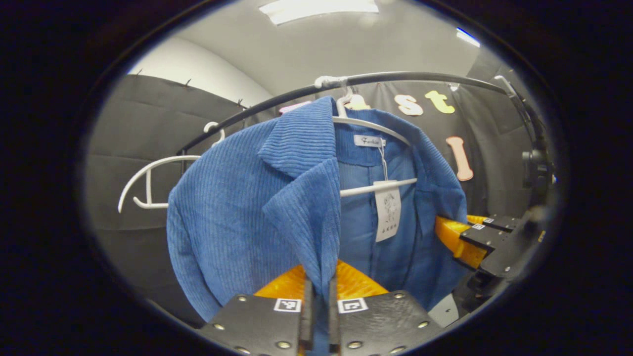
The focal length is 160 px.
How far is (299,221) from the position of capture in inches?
4.23

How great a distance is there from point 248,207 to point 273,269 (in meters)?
0.070

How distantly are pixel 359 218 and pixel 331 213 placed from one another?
0.300 ft

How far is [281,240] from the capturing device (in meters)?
0.130

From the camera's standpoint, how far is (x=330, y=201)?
0.358 ft

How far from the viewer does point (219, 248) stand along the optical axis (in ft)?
0.343

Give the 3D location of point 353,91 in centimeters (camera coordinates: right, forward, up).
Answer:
(28.6, 97.5, 75.1)

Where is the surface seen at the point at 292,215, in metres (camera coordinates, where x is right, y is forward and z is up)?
(-0.016, 0.108, -0.028)

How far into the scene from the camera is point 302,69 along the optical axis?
192.6 cm

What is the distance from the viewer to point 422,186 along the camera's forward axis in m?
0.192

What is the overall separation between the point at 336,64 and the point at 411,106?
1955mm

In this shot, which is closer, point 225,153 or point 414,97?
point 225,153

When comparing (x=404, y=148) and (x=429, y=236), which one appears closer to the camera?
(x=429, y=236)

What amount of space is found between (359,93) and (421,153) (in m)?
1.026

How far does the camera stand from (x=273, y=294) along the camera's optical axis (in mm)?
70

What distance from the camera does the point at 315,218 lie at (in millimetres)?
111

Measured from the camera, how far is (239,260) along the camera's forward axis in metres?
0.109

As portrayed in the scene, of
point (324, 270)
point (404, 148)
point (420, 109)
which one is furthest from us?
point (420, 109)

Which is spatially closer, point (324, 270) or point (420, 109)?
point (324, 270)

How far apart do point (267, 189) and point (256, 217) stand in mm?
30

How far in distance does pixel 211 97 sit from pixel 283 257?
4.617 ft

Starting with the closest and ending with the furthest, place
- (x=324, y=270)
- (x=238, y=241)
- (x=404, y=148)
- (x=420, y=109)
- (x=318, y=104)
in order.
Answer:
(x=324, y=270) < (x=238, y=241) < (x=318, y=104) < (x=404, y=148) < (x=420, y=109)

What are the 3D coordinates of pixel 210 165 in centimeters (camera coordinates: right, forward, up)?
(-9.3, 11.8, 1.5)
